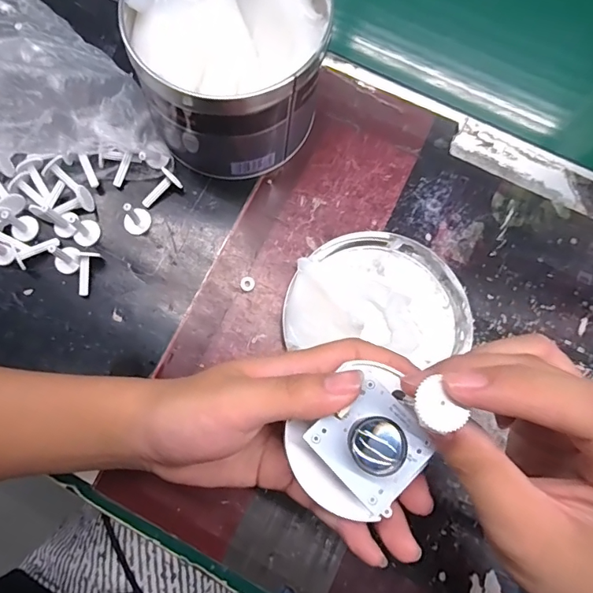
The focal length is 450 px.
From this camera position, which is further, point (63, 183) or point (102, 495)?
point (63, 183)

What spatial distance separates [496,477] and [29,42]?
0.406 meters

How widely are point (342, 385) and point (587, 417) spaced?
8.5cm

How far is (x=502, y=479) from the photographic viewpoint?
0.623 ft

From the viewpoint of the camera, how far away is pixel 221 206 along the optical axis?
344 mm

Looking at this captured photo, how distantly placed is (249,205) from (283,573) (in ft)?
0.836

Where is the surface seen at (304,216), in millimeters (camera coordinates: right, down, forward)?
(4, -61, 346)

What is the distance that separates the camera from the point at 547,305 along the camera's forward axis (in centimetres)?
35.1

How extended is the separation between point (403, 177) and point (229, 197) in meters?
0.137

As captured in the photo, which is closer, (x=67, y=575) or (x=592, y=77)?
(x=67, y=575)

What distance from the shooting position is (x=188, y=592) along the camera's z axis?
440mm

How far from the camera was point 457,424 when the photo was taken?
17.6 centimetres

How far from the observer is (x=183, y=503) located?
30.0cm

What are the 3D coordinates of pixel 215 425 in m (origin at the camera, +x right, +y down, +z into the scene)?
(-0.038, 0.058, 0.205)

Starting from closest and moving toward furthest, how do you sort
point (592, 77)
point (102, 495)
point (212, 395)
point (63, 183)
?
point (212, 395) → point (102, 495) → point (63, 183) → point (592, 77)

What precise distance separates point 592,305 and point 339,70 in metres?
0.264

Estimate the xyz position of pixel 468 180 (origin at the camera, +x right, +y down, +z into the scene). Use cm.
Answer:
(13.0, -9.1, 36.7)

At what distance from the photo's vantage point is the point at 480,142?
0.375 meters

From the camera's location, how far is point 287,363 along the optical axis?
0.753ft

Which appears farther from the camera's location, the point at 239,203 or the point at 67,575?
the point at 67,575

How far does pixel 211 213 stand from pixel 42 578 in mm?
421

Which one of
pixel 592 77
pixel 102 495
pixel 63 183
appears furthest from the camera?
pixel 592 77

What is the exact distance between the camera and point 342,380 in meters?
0.203
